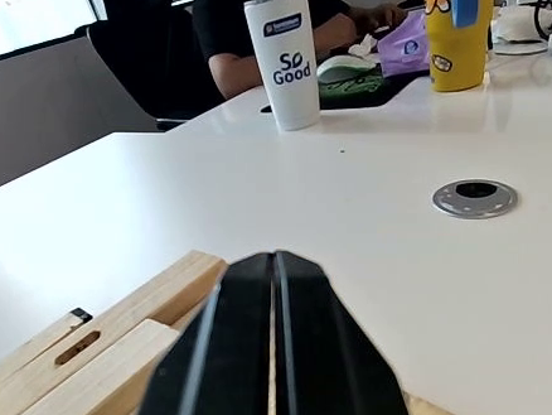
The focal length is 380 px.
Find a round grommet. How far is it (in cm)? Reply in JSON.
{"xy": [473, 198], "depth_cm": 29.6}
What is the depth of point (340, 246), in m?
0.290
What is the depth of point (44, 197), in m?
0.567
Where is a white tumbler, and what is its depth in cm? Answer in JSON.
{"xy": [279, 24], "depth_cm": 49.2}
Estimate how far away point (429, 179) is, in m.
0.343
